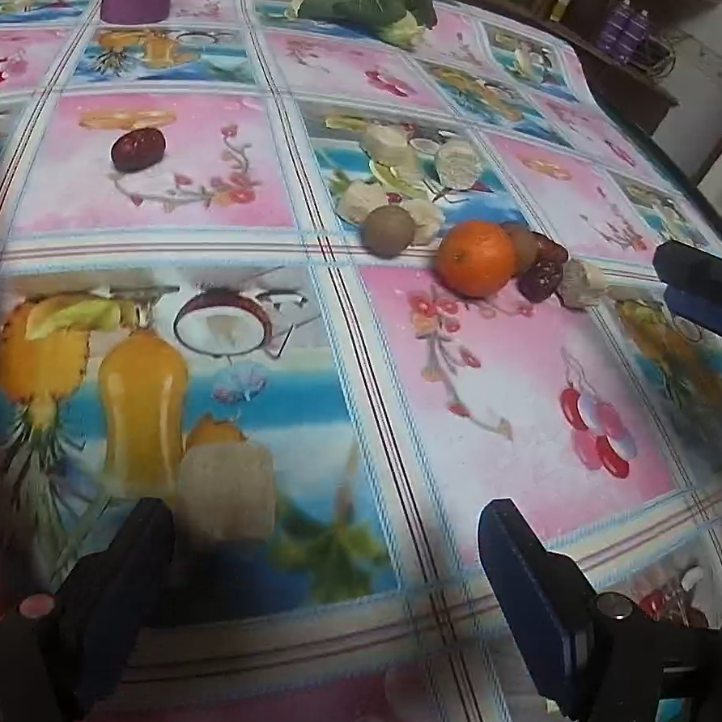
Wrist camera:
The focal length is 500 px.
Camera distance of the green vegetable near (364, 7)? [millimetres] 392 millimetres
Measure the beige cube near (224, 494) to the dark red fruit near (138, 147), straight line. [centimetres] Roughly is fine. 16 centimetres
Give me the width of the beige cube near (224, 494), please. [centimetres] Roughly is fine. 3 centimetres
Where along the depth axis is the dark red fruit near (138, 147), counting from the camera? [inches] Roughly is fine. 8 inches
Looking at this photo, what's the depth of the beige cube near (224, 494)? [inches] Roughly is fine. 5 inches
